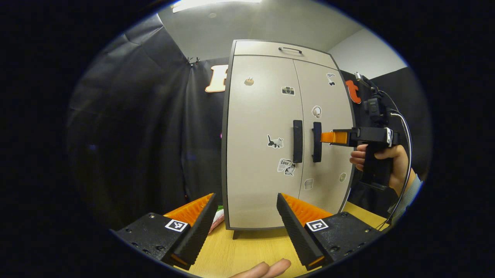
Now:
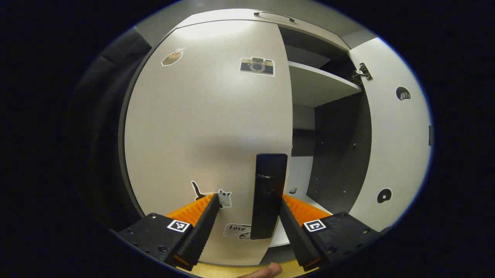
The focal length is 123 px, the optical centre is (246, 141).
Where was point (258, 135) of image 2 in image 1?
[291, 117]
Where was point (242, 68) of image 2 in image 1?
[283, 92]
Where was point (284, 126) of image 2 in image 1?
[300, 114]
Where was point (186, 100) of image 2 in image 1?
[264, 103]
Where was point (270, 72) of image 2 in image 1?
[293, 94]
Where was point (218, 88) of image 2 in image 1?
[276, 100]
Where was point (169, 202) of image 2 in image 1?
[253, 148]
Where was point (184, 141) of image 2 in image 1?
[265, 118]
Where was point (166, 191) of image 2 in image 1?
[254, 141]
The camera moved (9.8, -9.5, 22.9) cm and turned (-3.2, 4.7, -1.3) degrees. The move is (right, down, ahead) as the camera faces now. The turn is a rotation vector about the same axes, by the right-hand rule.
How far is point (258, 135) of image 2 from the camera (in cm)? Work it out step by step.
Same point in image 1: (291, 117)
Lens distortion: too large to triangulate
Estimated depth ≈ 13.3 cm
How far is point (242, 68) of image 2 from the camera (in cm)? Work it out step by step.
Same point in image 1: (283, 92)
Lens distortion: too large to triangulate
Estimated depth ≈ 12.8 cm
